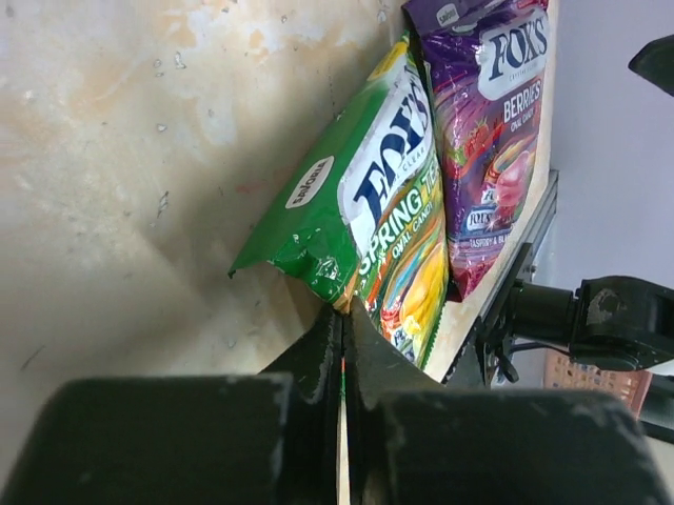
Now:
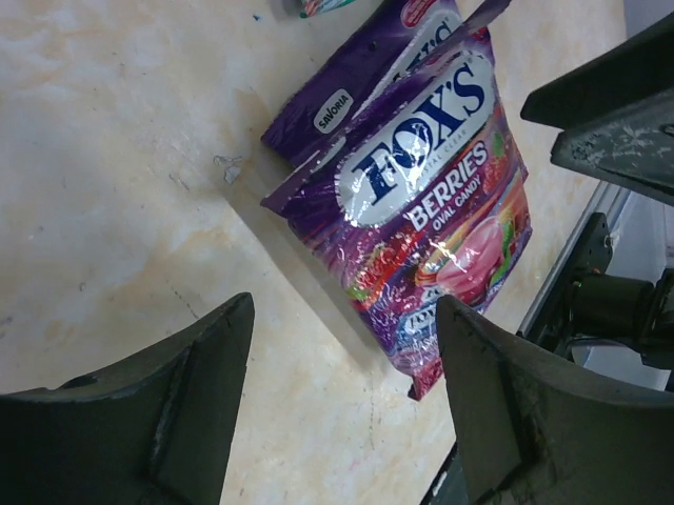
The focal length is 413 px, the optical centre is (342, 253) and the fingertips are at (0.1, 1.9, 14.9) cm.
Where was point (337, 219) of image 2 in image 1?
[474, 74]
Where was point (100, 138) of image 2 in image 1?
out of view
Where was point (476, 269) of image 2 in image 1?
[516, 190]
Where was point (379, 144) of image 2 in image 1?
[502, 34]
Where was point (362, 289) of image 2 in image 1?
[462, 156]
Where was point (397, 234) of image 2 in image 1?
[495, 116]
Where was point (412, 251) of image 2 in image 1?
[495, 141]
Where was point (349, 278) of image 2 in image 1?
[458, 138]
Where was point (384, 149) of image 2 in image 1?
[505, 39]
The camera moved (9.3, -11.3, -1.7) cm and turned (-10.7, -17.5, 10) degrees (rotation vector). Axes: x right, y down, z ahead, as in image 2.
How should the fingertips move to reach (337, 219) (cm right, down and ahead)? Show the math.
Match in image 1: (474, 74)
Lens distortion: small
Without the rotation = (474, 74) rotated by (10.7, 17.5, -10) degrees = (608, -108)
Parallax in y = -108 - 219 = -327 px
Pixels from centre = -108 - 253 = -361 px
Depth = (focal length * move down - pixels from centre * move ahead) / parallax = (413 * (-11.3) - (-361) * (-1.7)) / (-327) = (-4666.9 - 613.7) / (-327) = -5280.6 / (-327) = 16.1 cm
Right of the camera = (x - centre x) * depth / focal length = (337 - 342) * 16.1 / 413 = -0.2 cm
Down from the camera = (y - centre y) * depth / focal length = (219 - 253) * 16.1 / 413 = -1.3 cm
From the fingertips = (right, down, depth) - fingertips = (-0.2, -1.3, 16.1) - (0.1, 1.9, 14.9) = (-0.3, -3.2, 1.2) cm
Between the fingers? no
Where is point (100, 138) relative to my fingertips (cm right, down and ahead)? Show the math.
Match in image 1: out of view, so can't triangulate
Estimated depth: about 13.6 cm
Right of the camera = (x - centre x) * depth / focal length = (100 - 342) * 13.6 / 413 = -8.0 cm
Down from the camera = (y - centre y) * depth / focal length = (138 - 253) * 13.6 / 413 = -3.8 cm
From the fingertips = (right, down, depth) - fingertips = (-8.0, -3.8, 13.6) - (0.1, 1.9, 14.9) = (-8.1, -5.7, -1.3) cm
Between the fingers? no
